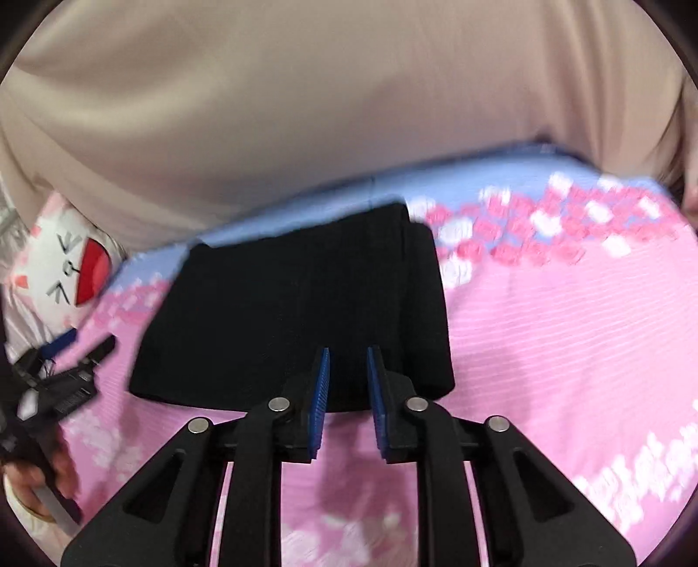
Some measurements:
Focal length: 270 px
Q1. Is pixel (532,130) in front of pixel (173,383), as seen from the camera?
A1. no

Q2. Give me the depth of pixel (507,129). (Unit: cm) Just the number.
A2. 25.5

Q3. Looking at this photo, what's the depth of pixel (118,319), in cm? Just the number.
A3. 38.3

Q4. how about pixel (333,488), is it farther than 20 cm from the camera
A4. no

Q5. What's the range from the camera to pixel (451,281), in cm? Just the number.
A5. 21.2

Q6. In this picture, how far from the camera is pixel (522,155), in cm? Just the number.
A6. 28.5

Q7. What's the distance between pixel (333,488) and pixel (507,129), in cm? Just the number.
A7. 40.3

